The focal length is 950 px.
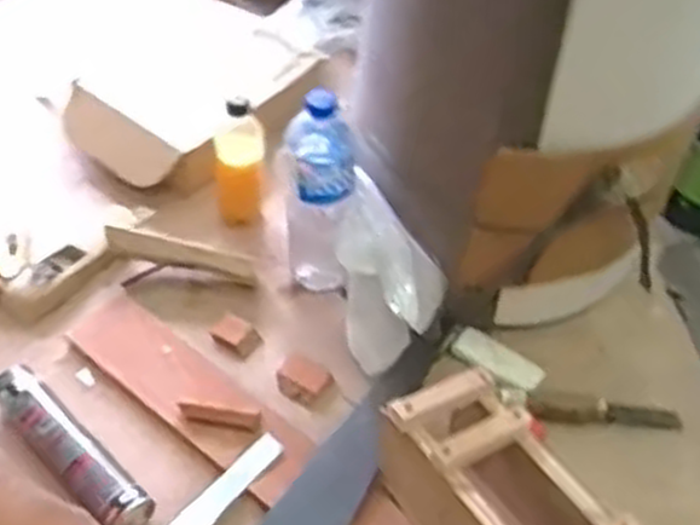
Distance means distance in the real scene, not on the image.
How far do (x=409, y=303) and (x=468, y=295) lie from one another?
0.233ft

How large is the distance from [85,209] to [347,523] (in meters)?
0.511

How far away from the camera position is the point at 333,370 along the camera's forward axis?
1049 mm

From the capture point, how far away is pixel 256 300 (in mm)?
1125

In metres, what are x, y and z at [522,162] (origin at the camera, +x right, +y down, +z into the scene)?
(0.161, -0.093, 0.879)

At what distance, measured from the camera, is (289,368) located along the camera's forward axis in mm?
1032

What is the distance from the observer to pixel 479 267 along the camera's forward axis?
0.981 metres

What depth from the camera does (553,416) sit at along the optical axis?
1031 millimetres

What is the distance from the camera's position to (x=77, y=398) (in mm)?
1003

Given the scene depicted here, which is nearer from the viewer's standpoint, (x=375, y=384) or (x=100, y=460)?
(x=100, y=460)

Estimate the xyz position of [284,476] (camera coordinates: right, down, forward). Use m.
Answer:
(-0.064, 0.211, 0.938)

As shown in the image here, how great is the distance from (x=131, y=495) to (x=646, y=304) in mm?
610

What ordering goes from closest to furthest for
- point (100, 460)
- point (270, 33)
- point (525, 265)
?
point (100, 460) < point (525, 265) < point (270, 33)

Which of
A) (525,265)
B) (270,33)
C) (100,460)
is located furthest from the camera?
(270,33)

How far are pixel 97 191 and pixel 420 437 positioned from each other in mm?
562

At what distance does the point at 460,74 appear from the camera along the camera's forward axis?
90.3cm

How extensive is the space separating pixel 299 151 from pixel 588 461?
471 mm

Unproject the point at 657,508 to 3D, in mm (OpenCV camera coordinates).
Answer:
(326, 261, 993)

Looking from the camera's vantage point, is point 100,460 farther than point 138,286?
No

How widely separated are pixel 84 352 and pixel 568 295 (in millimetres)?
561

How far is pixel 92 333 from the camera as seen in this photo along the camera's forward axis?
1056 millimetres

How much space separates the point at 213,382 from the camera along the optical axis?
1013 mm

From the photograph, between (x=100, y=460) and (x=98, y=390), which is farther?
(x=98, y=390)
